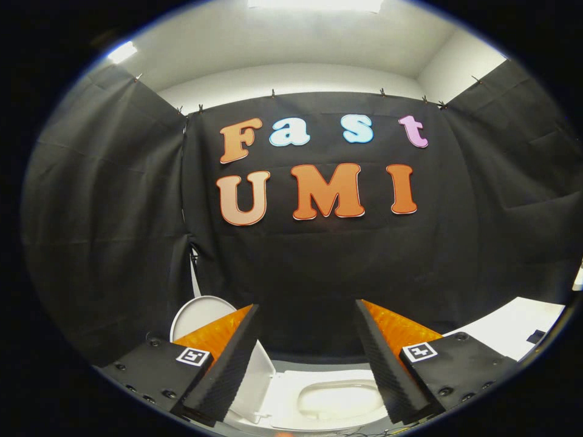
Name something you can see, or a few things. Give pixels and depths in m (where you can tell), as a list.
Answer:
- white toilet seat (333, 400)
- small square marker (193, 355)
- black cloth wall (309, 267): 1.026 m
- white oval plastic toilet lid (199, 315)

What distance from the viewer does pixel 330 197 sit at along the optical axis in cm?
101.9

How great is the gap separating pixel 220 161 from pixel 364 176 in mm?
857

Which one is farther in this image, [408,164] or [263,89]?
[263,89]

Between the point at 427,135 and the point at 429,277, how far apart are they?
3.501 ft

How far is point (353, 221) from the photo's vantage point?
100.5cm

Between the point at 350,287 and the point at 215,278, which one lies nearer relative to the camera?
the point at 350,287

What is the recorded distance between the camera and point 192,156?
116.9 centimetres

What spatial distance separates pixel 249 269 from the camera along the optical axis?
1.088 metres

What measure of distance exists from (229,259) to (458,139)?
183.1 cm

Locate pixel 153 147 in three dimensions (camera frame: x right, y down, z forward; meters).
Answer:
(-0.852, -0.506, 0.930)

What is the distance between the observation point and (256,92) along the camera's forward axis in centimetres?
124.8

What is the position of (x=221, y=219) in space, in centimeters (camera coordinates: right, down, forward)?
(-41.7, 0.3, 113.1)

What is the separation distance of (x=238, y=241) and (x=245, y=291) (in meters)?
0.347

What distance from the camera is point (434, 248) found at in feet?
3.090

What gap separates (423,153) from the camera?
99.5cm

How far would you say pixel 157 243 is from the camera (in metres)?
0.924

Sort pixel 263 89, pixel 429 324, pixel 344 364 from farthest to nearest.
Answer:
pixel 263 89 > pixel 344 364 > pixel 429 324
